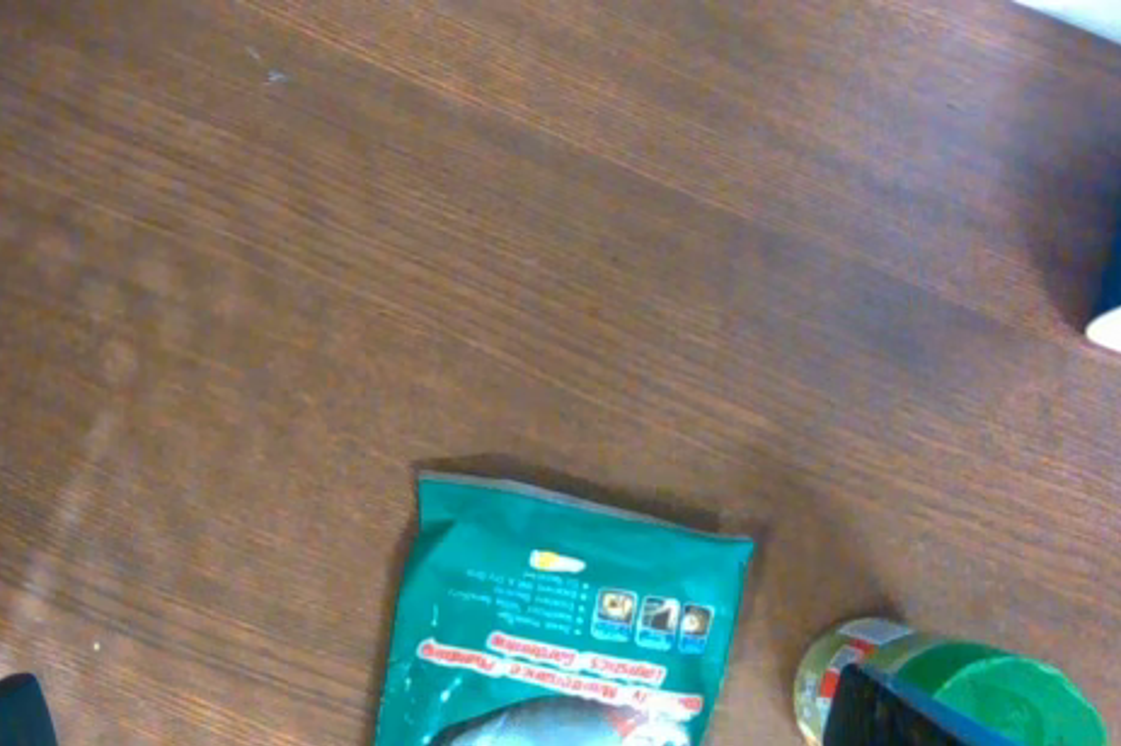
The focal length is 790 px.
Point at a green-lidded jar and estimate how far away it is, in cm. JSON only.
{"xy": [1005, 689], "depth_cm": 25.6}
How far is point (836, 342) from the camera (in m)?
0.35
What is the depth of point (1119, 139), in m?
0.37
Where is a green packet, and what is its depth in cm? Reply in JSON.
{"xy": [570, 597], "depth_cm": 31.1}
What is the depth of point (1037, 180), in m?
0.36
